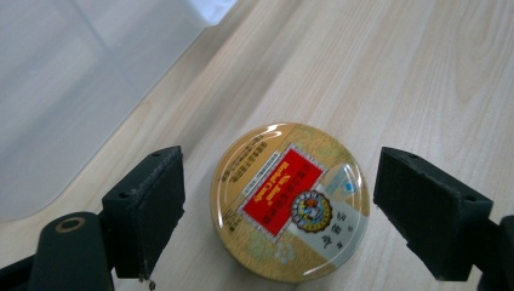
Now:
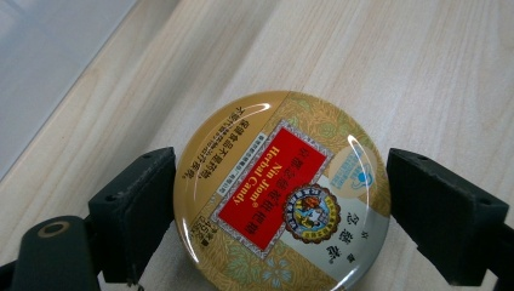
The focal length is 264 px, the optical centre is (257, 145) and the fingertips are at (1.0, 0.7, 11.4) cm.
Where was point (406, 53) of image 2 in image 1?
[386, 100]
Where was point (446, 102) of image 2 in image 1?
[417, 138]
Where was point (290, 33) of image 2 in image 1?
[297, 82]
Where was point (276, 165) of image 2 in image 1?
[286, 175]
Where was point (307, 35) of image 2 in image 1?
[310, 84]
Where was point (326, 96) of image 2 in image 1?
[324, 129]
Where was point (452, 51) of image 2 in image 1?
[421, 100]
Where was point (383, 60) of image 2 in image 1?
[368, 104]
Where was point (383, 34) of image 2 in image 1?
[368, 85]
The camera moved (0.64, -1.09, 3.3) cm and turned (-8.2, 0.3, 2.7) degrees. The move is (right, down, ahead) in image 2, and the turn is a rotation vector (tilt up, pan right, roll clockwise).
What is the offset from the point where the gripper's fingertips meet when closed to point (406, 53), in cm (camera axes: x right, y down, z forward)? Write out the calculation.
Match in image 1: (386, 100)
Lens distortion: small
Corrected for the turn = (386, 100) rotated by (8.2, -0.3, -2.7) degrees = (386, 54)
Disparity in x = 386 − 406 = -20 px
Pixels from centre = 386 − 257 = 129 px
Depth = (focal length × move right − pixels from centre × move ahead) ÷ disparity = (264 × 0.64 − 129 × 3.3) ÷ (-20) = (168.96 − 425.7) ÷ (-20) = -256.74 ÷ (-20) = 12.8 cm
Right of the camera = (x − centre x) × depth ÷ focal length = (406 − 257) × 12.8 ÷ 264 = 7.2 cm
Down from the camera = (y − centre y) × depth ÷ focal length = (53 − 145) × 12.8 ÷ 264 = -4.5 cm
From the fingertips = (right, down, depth) − fingertips = (7.2, -4.5, 12.8) − (1.0, 0.7, 11.4) = (6.2, -5.2, 1.4) cm
If I closed now, would that point be between the fingertips? no
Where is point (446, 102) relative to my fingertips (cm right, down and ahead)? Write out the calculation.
Match in image 1: (417, 138)
Lens distortion: small
Corrected for the turn = (417, 138) rotated by (8.2, -0.3, -2.7) degrees = (416, 92)
Disparity in x = 416 − 446 = -30 px
Pixels from centre = 416 − 257 = 159 px
Depth = (focal length × move right − pixels from centre × move ahead) ÷ disparity = (264 × 0.64 − 159 × 3.3) ÷ (-30) = (168.96 − 524.7) ÷ (-30) = -355.74 ÷ (-30) = 11.9 cm
Right of the camera = (x − centre x) × depth ÷ focal length = (446 − 257) × 11.9 ÷ 264 = 8.5 cm
Down from the camera = (y − centre y) × depth ÷ focal length = (102 − 145) × 11.9 ÷ 264 = -1.9 cm
From the fingertips = (right, down, depth) − fingertips = (8.5, -1.9, 11.9) − (1.0, 0.7, 11.4) = (7.5, -2.6, 0.5) cm
If I closed now, would that point be between the fingertips? no
